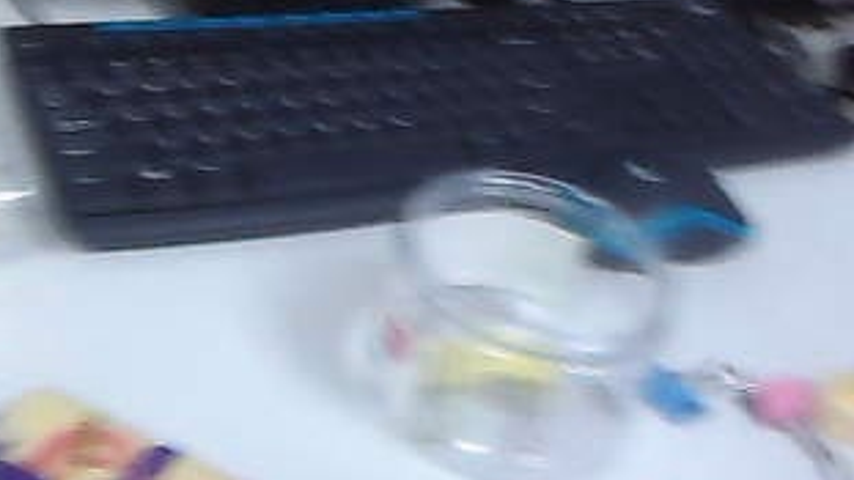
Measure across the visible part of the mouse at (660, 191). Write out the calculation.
True size ≈ 6.5 cm
Edges: (614, 154), (728, 248)
Size in pixels = sqrt((728 - 614)^2 + (248 - 154)^2) = 148 px
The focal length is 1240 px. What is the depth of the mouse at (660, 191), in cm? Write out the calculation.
Distance from the camera = focal length * true size / size in pixels = 1240 * 6.5 / 148 = 54.5 cm
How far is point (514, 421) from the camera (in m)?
0.452
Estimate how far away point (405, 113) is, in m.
0.595
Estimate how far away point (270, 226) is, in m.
0.526
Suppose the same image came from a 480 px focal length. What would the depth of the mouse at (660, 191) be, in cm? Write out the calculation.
Distance from the camera = focal length * true size / size in pixels = 480 * 6.5 / 148 = 21.1 cm
